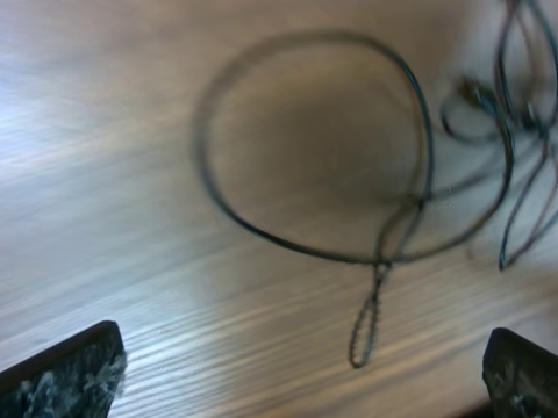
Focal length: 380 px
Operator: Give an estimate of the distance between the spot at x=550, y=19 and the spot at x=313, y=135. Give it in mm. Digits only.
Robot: 194
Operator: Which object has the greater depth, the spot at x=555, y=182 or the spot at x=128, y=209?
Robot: spot at x=555, y=182
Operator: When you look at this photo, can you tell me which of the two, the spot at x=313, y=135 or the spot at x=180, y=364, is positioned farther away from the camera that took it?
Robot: spot at x=180, y=364
